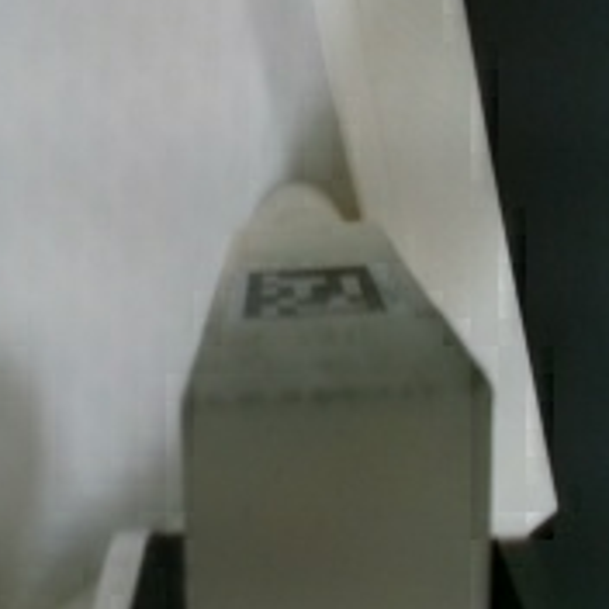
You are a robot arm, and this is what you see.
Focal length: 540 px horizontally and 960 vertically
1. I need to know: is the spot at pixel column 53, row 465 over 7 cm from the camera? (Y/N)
Y
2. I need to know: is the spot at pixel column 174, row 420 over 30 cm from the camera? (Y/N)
N
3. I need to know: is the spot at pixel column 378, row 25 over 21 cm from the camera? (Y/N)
N
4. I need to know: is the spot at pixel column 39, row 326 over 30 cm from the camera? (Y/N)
N
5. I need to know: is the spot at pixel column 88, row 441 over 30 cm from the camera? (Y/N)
N
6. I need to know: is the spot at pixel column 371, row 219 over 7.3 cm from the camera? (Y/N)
Y
